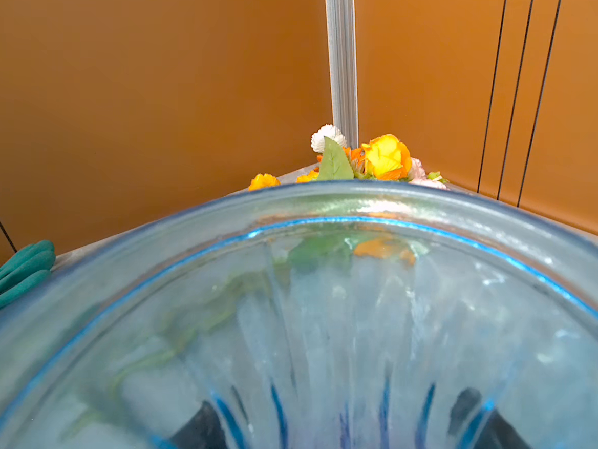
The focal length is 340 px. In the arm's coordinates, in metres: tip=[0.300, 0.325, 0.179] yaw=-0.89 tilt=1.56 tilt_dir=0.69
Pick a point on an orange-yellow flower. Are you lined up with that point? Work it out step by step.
Orange-yellow flower: at (387, 154)
Where the gripper would land, going straight down: (350, 415)
Gap right in the image ≈ 0.044 m
Gap up in the image ≈ 0.385 m
Image right, in the arm's axes = (cos(yaw), sin(yaw)) = (cos(-0.89), sin(-0.89)) = (0.629, -0.777)
Image up, in the arm's axes = (-sin(yaw), cos(yaw)) = (0.777, 0.629)
Move = gap right * image right + gap up * image up = 0.044 * (0.629, -0.777) + 0.385 * (0.777, 0.629) = (0.327, 0.208) m
Target = tip + move = (0.300, 0.325) + (0.327, 0.208) = (0.627, 0.533) m
Length of the move = sqrt(0.327^2 + 0.208^2) = 0.388 m
Lined up (within 0.02 m)? 0.388 >= 0.02, so no
